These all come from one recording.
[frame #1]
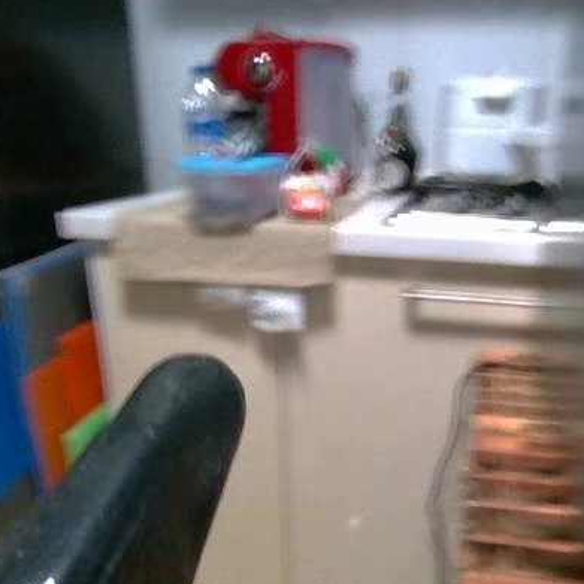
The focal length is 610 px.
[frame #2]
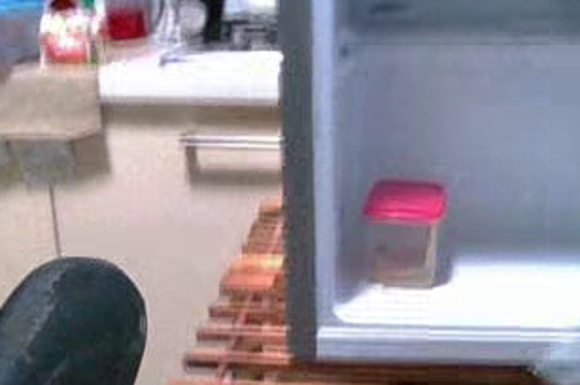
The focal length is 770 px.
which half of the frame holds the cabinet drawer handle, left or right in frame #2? Left
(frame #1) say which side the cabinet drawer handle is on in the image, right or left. Right
